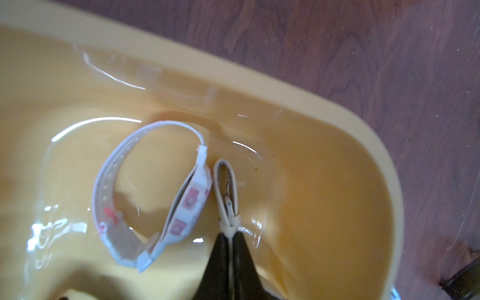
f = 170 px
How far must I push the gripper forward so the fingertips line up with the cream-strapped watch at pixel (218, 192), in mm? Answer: 17 mm
